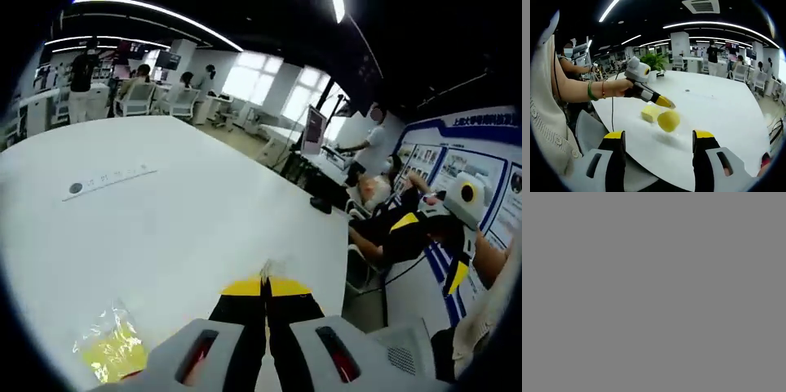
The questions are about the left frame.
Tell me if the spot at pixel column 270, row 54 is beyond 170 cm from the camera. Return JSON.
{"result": true}
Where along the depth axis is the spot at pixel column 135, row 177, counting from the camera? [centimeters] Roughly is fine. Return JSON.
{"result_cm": 35}
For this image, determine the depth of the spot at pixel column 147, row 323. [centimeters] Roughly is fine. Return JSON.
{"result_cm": 14}
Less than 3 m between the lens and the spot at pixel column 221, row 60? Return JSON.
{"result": false}
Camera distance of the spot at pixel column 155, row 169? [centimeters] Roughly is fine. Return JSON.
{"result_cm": 41}
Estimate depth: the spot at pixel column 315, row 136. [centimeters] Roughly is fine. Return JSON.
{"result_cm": 87}
